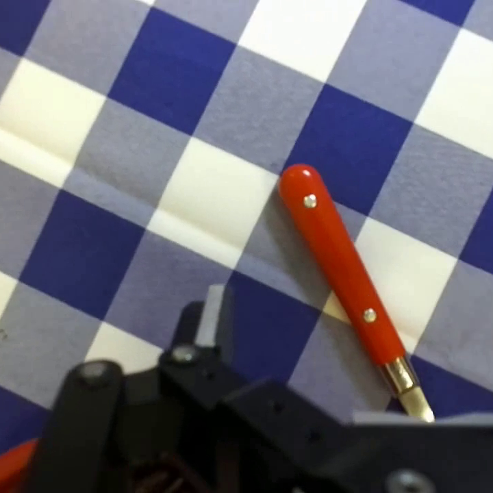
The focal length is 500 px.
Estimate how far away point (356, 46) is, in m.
0.208
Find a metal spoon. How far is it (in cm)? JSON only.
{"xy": [344, 270], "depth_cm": 19.9}
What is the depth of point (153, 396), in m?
0.111
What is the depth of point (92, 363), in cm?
11.1
